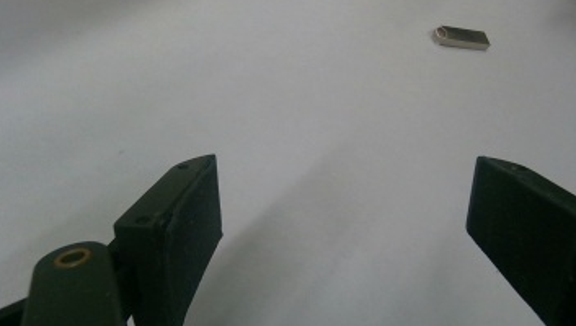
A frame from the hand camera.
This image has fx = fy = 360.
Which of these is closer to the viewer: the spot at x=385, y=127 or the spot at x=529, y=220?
Closer: the spot at x=529, y=220
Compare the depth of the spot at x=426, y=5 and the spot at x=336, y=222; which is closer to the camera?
Going with the spot at x=336, y=222.
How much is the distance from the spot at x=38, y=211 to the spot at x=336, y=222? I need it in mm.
Best guess: 112 mm.
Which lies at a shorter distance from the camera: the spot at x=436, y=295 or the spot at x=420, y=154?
Looks like the spot at x=436, y=295.
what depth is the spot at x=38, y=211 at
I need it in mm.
It's 130 mm away.
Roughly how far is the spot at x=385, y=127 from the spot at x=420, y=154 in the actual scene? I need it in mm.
Close to 22 mm.
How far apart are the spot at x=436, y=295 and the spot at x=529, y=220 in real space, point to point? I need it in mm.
About 81 mm.
